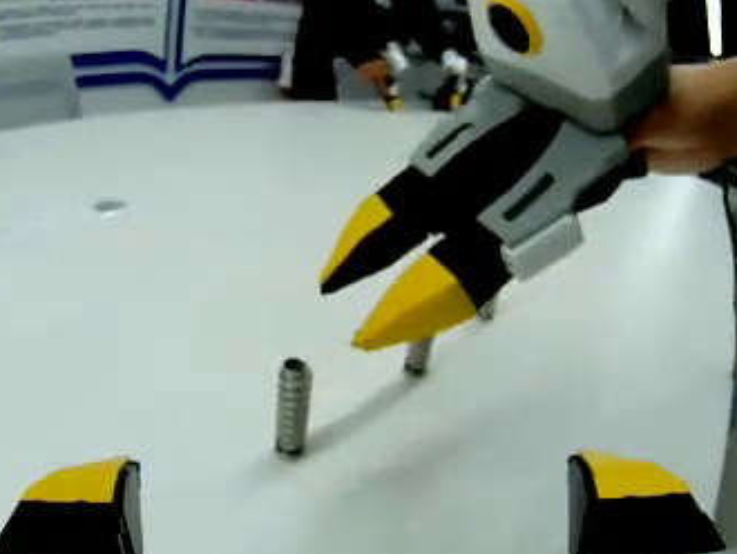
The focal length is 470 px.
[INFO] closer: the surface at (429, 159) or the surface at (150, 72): surface at (429, 159)
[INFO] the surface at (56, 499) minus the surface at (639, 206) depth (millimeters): -710
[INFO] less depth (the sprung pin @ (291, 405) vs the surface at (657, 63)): surface at (657, 63)
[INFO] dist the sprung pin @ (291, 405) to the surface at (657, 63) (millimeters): 214
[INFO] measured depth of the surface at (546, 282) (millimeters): 450
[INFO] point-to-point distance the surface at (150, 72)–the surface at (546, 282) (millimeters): 2150
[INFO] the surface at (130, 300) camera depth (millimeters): 325
